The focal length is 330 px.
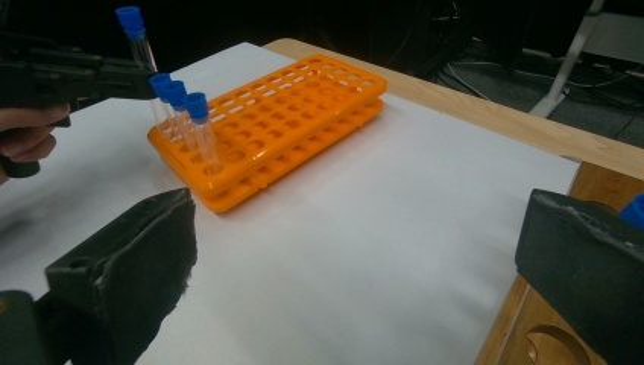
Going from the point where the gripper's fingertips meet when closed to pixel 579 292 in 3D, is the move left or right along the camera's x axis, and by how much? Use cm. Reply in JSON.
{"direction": "right", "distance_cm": 4.5}

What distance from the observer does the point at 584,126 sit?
1371mm

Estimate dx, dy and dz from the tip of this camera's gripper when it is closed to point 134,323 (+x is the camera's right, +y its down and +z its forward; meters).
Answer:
(-0.044, 0.020, -0.050)

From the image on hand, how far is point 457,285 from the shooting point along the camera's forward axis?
245 millimetres

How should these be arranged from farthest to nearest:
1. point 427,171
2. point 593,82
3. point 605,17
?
point 593,82 → point 605,17 → point 427,171

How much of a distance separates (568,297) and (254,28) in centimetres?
150.6

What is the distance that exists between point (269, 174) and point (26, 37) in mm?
222

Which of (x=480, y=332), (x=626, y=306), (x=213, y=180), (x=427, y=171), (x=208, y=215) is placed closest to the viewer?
(x=626, y=306)

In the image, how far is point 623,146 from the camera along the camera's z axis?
374 millimetres

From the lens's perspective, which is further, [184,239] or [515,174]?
[515,174]

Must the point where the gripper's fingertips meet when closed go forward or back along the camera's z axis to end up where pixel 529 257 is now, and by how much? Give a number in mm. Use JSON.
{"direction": "back", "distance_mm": 31}

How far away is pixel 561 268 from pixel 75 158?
0.470 metres

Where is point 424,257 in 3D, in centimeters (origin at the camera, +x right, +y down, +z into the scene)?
(8.2, 6.1, 26.4)

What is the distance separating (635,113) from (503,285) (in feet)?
5.672

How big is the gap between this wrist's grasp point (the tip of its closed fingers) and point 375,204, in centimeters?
20.0

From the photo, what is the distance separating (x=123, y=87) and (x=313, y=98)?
182 millimetres

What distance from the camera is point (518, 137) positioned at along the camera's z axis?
1.305 feet

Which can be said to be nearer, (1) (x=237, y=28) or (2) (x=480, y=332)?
(2) (x=480, y=332)

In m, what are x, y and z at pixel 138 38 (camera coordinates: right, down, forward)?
(-0.143, -0.112, 0.256)

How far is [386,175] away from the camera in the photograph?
0.335 meters

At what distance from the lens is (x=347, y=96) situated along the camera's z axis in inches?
14.15

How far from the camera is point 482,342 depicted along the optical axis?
21.5 centimetres

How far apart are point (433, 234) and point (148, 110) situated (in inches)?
16.15

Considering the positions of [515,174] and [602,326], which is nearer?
[602,326]

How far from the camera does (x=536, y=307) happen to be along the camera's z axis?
145 millimetres

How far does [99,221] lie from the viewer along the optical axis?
1.028 feet

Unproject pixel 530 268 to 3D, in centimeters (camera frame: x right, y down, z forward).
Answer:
(5.2, 2.1, 8.1)
